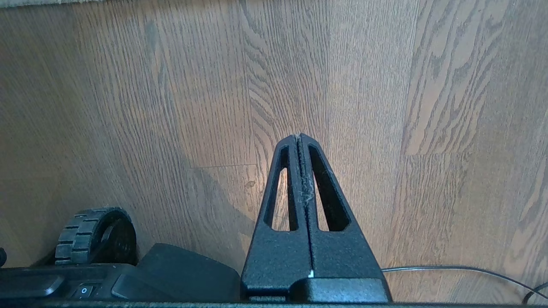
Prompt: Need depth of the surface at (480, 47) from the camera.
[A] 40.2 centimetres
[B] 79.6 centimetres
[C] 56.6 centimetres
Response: [A]

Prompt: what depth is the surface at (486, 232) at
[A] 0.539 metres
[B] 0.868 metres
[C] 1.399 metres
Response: [A]

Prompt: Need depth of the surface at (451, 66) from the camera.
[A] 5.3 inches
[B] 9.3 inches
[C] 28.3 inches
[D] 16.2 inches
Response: [D]

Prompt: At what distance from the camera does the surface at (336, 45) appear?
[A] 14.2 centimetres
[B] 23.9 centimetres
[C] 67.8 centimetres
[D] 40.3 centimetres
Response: [D]

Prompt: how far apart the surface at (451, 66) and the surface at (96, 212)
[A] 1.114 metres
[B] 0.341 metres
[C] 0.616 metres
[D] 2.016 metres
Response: [C]

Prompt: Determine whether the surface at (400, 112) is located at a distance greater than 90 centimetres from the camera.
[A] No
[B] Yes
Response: [A]

